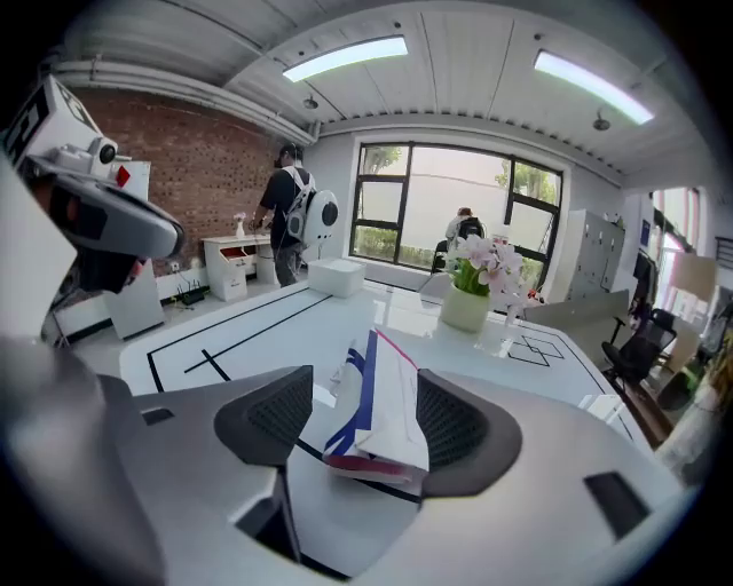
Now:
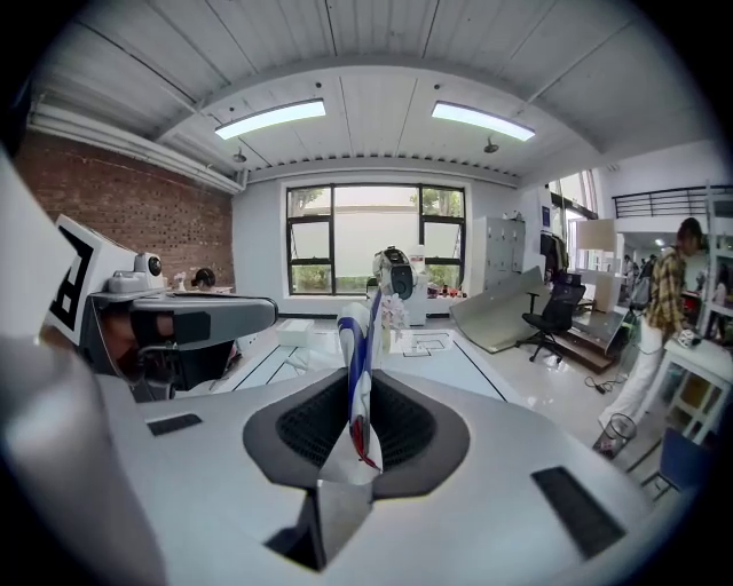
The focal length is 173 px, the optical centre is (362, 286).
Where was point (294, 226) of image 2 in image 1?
[365, 183]
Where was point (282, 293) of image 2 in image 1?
[341, 252]
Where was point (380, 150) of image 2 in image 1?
[470, 108]
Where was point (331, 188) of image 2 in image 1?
[410, 147]
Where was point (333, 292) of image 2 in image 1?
[396, 261]
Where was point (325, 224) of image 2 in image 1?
[399, 186]
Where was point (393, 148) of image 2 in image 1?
[485, 107]
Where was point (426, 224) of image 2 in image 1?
[515, 204]
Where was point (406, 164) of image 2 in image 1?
[498, 129]
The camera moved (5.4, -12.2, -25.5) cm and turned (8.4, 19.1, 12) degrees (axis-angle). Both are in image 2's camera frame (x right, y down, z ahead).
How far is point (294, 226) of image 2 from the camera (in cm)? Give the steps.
Same point in image 1: (365, 183)
Lens distortion: too large to triangulate
Depth: about 320.1 cm
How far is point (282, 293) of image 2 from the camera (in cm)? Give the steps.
Same point in image 1: (341, 252)
Lens distortion: small
With the camera's turn undone = (341, 252) rotated by (-8.4, -19.1, -12) degrees = (274, 288)
Shift in x = 274 - 282 = -8 px, too small to triangulate
Depth: about 317.9 cm
